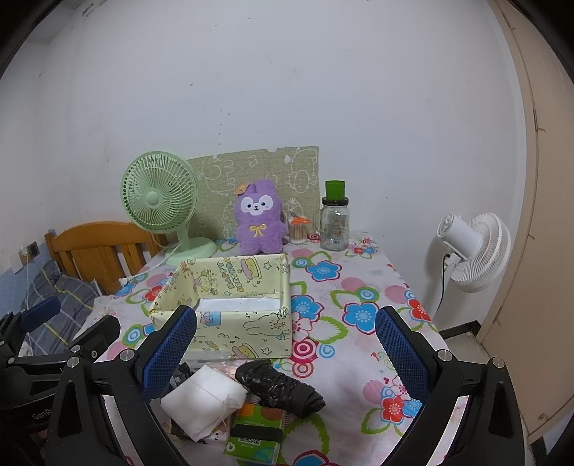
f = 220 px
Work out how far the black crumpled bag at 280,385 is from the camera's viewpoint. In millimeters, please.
Its depth is about 224 mm.
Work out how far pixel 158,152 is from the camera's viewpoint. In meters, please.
Estimated at 0.423 m.
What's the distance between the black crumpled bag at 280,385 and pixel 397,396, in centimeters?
15.3 cm or so.
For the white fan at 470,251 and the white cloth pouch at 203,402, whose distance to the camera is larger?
The white fan, I'd say.
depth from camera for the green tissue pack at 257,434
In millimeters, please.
Its depth is about 167 mm.
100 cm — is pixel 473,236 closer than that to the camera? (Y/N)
Y
